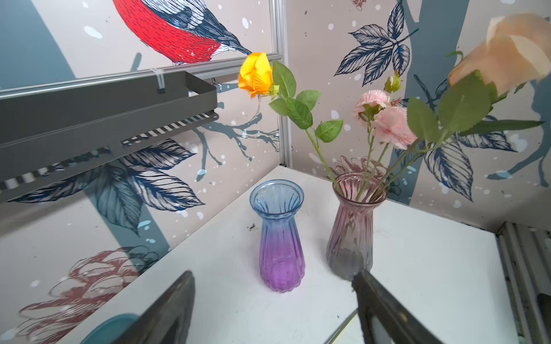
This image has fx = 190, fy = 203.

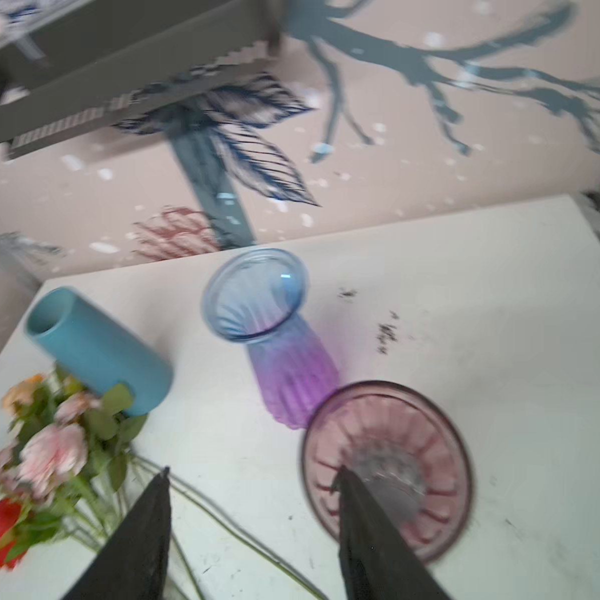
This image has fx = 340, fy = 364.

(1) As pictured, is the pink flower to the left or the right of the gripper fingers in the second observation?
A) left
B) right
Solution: A) left
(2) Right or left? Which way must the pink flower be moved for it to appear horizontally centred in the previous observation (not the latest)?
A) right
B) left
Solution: B) left
